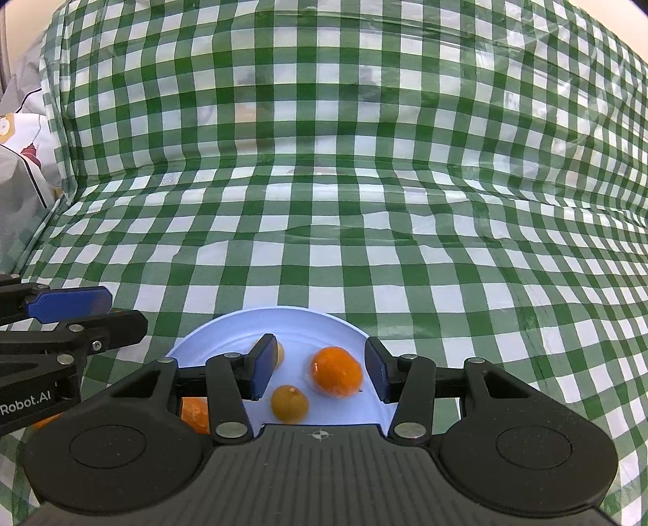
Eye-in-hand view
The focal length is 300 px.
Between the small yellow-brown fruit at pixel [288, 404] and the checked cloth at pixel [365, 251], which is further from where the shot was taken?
the checked cloth

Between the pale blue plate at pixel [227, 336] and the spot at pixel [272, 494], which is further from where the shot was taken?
the pale blue plate at pixel [227, 336]

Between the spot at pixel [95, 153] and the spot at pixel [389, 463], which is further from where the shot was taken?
the spot at pixel [95, 153]

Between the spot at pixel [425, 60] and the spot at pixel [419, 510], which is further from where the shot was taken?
the spot at pixel [425, 60]

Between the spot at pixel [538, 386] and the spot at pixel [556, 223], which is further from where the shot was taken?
the spot at pixel [556, 223]

